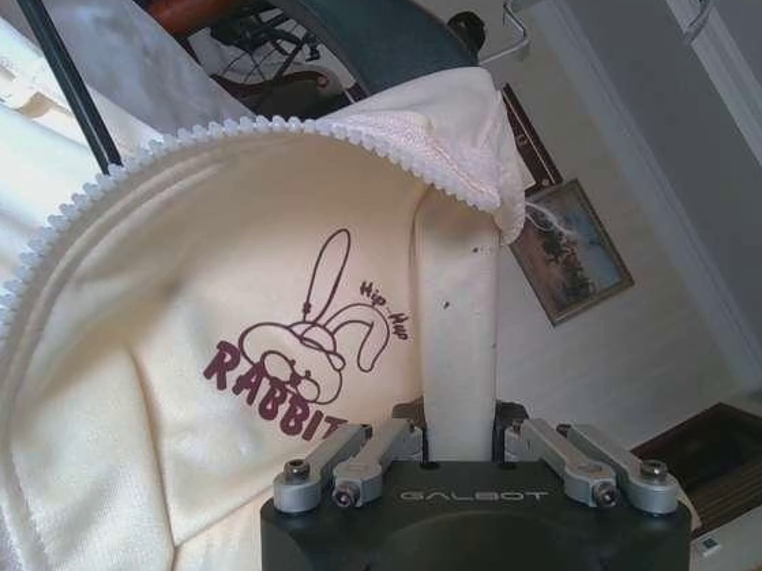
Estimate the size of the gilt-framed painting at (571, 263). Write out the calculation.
True size ≈ 82.7 cm
Endpoints: (534, 195), (594, 304)
Apparent size = √((594 − 534)² + (304 − 195)²) = 124 px
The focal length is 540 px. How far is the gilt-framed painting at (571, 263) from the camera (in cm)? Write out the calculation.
Distance = focal length × true size / apparent size = 540 × 82.7 / 124 = 360.1 cm
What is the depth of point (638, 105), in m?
3.365
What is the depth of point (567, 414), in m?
3.491
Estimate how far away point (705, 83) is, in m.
2.651
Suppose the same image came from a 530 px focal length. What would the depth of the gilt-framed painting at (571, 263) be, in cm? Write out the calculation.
Distance = focal length × true size / apparent size = 530 × 82.7 / 124 = 353.5 cm
